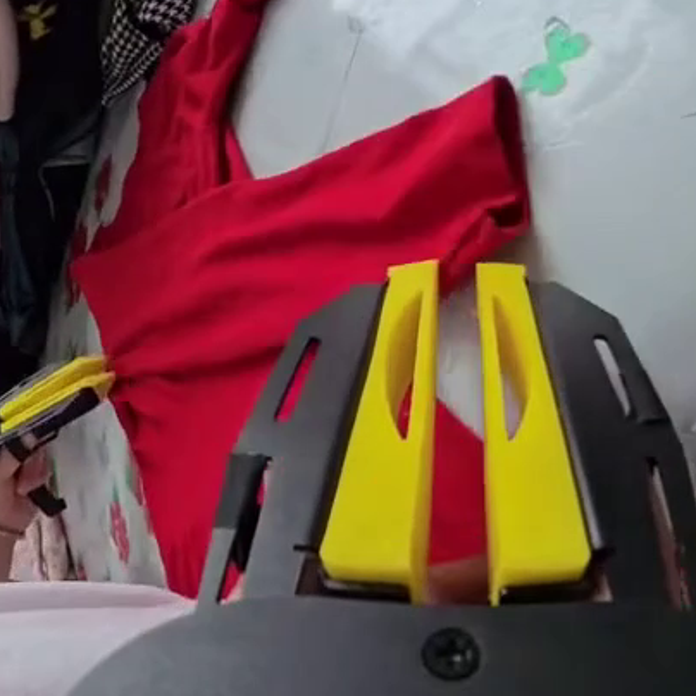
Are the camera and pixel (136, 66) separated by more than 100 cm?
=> Nope
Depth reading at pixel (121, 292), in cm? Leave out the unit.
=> 41.7
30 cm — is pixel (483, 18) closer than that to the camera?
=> Yep
